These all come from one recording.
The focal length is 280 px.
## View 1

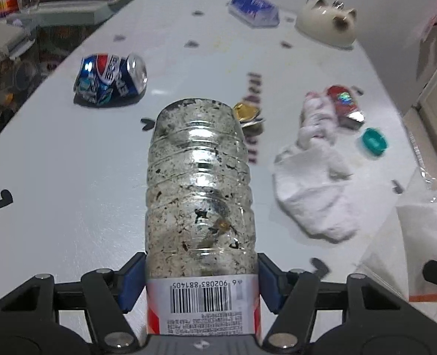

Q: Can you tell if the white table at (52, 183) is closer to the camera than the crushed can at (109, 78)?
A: Yes.
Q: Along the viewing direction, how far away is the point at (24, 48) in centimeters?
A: 51 cm, roughly.
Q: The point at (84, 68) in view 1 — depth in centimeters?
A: Its depth is about 34 cm.
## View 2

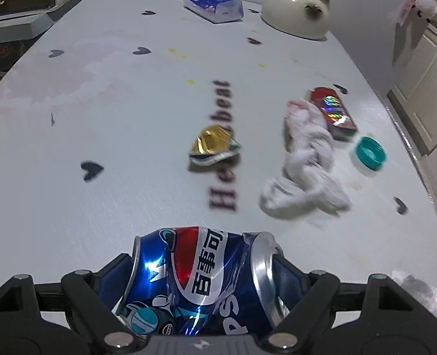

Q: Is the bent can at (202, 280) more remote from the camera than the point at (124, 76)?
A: No.
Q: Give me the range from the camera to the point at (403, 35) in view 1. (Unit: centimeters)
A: Around 73 cm.
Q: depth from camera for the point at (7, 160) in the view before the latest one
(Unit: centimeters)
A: About 29 cm from the camera.
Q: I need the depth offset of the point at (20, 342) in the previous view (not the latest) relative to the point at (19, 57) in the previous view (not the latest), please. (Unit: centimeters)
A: Depth difference is -47 cm.
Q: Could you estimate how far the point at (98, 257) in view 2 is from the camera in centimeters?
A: Around 21 cm.
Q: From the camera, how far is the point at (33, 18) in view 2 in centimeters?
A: Maybe 44 cm.
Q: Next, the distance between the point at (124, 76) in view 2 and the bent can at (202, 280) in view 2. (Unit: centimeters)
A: About 33 cm apart.
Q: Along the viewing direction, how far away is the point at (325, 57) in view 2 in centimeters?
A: Estimated at 57 cm.
